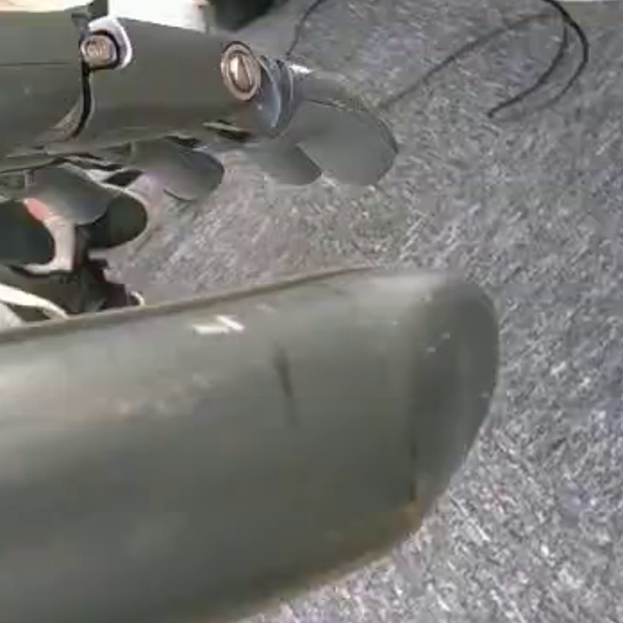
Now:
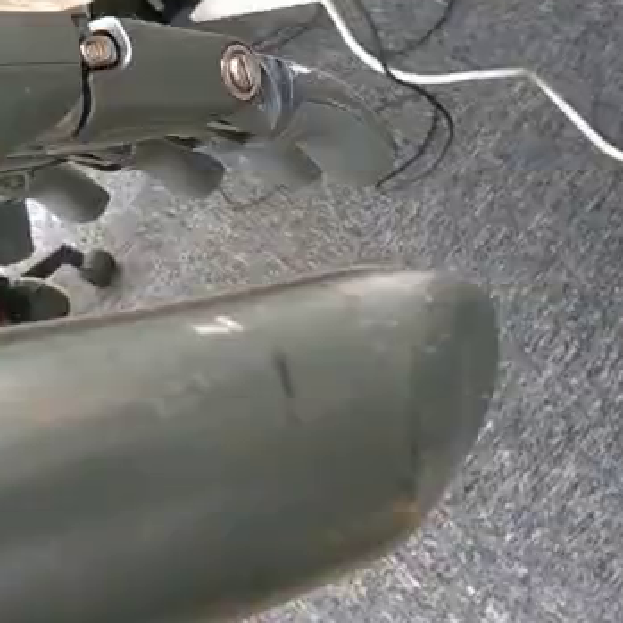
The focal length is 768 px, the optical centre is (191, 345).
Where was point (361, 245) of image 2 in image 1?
[464, 178]
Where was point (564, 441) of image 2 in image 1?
out of view
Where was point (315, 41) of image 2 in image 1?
out of view
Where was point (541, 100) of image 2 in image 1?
out of view
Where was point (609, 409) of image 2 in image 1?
out of view
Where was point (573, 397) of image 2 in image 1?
out of view
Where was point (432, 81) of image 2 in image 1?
out of view
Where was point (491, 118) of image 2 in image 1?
out of view
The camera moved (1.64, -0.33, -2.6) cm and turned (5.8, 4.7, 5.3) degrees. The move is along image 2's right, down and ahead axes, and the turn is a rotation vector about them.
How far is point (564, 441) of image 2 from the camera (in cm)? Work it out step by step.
Same point in image 1: out of view, so can't triangulate
Depth ≈ 65.2 cm
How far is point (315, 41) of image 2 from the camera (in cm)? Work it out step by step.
Same point in image 1: out of view, so can't triangulate
Depth ≈ 120.3 cm
